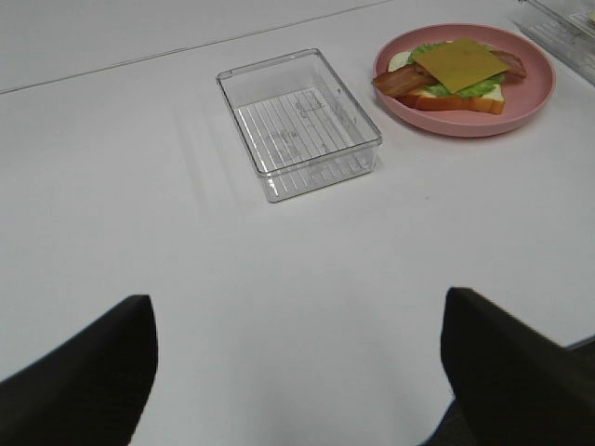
> Find the depth of the point at (385, 425). I need it in centimetres.
I'd estimate 32.7 cm.
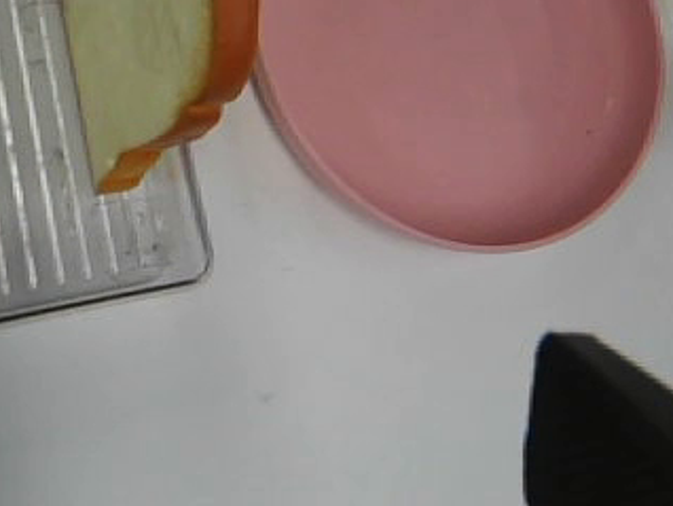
> Find the depth of the point at (301, 3). I need it in centimetres.
I'd estimate 47.3 cm.
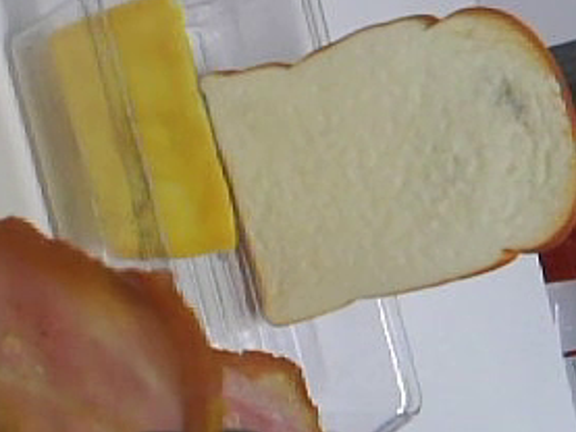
> Find the depth of the point at (516, 329). I need it in centimetres.
I'd estimate 64.3 cm.
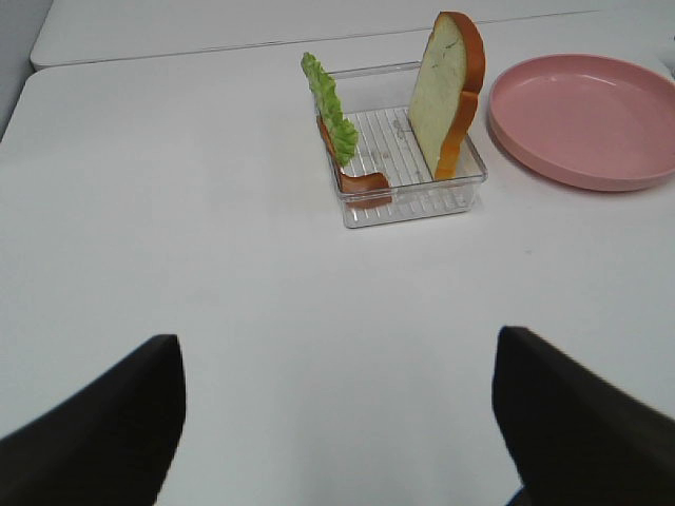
> Find the depth of the point at (42, 335). I need it in centimetres.
I'd estimate 40.6 cm.
